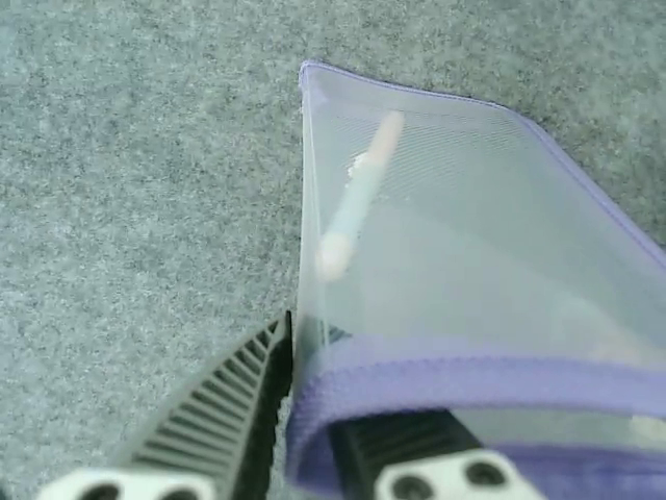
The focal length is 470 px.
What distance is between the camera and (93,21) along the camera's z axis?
256 millimetres

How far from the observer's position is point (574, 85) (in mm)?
274

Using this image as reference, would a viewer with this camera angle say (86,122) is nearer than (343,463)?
No

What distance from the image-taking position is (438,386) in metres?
0.086

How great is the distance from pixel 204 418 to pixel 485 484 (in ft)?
0.162

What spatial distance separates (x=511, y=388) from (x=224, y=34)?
0.804 feet

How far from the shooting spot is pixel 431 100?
0.266 metres

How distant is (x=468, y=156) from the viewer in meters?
0.248

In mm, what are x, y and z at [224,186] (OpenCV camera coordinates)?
(-60, -36, 263)

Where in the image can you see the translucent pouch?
[447,261]

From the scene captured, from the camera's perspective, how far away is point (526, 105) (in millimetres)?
272

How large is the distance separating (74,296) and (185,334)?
0.064 meters

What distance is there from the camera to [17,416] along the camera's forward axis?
10.24 inches

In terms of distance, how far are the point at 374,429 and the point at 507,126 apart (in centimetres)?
22.9

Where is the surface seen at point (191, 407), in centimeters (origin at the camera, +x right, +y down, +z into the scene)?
(-2.7, 3.0, 9.0)

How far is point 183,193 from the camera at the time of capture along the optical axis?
262 millimetres
